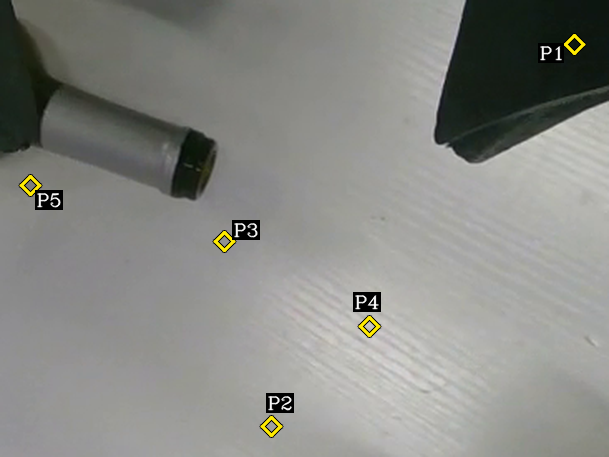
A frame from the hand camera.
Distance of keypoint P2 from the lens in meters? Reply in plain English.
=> About 0.324m from the camera.
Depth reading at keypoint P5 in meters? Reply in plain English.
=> Around 0.334m.
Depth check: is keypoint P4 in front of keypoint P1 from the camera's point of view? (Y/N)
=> N
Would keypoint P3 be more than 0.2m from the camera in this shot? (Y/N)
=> Y
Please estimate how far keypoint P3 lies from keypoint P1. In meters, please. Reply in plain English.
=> Just about 0.245m.
